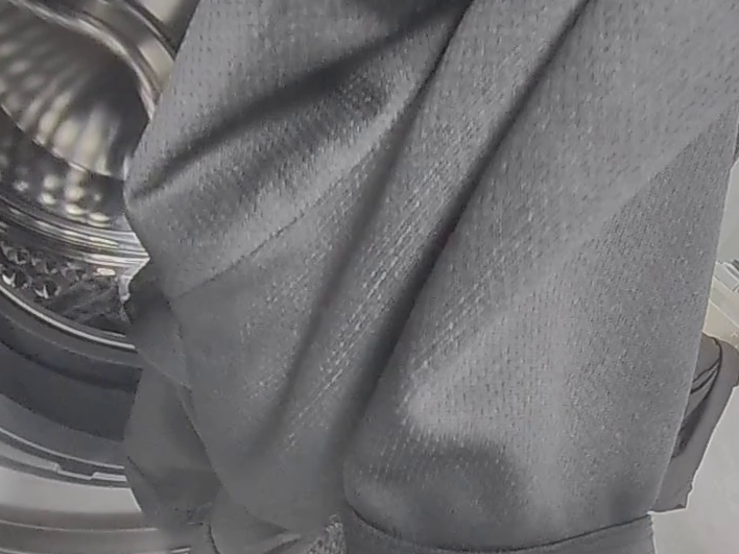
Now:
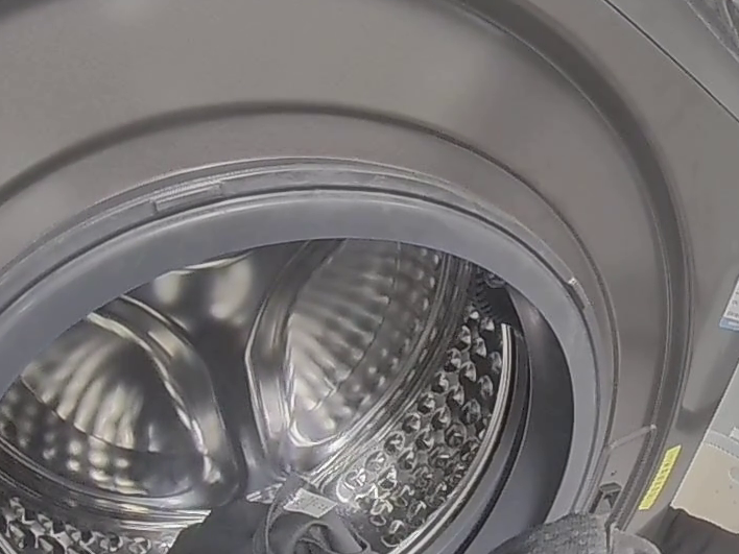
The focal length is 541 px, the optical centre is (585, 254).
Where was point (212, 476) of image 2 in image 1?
hidden
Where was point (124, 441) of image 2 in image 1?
[96, 167]
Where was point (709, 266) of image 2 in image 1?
out of view
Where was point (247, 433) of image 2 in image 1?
hidden
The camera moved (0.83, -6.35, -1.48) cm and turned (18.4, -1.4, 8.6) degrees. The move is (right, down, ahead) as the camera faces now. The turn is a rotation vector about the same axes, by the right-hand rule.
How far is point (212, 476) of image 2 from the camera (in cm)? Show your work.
Match in image 1: hidden, so can't triangulate
Depth by eye ≈ 45.3 cm
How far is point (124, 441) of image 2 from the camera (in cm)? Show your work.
Match in image 1: (96, 167)
Lens distortion: too large to triangulate
Depth by eye ≈ 38.6 cm
